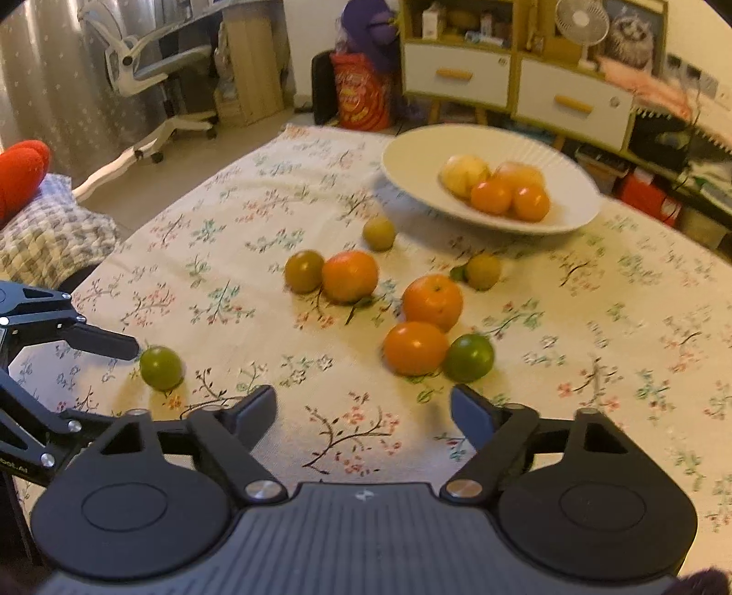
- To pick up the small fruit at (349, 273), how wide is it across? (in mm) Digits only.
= 38
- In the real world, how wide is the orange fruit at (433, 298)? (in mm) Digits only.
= 37
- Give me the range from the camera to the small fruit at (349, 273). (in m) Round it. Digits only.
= 0.22
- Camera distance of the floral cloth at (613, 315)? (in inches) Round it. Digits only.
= 8
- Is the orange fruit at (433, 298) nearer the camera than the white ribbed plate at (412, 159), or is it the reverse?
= orange fruit
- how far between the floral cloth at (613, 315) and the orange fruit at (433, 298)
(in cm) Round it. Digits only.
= 15
